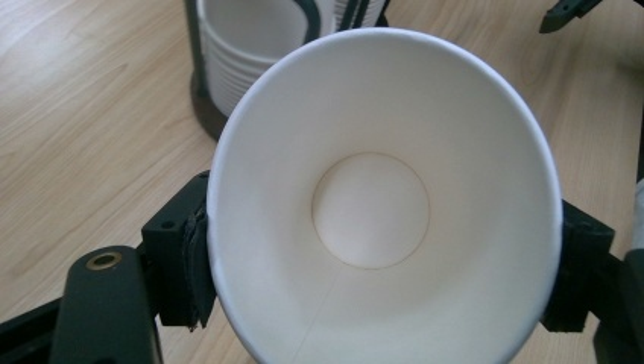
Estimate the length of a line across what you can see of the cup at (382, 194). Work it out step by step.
Physical size: about 7.7 cm
Edges: (208, 196), (559, 193)
Size in the image = sqrt((559 - 208)^2 + (196 - 193)^2) = 351 px
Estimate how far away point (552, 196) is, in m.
0.07
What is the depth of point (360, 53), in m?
0.08
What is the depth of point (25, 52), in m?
0.23
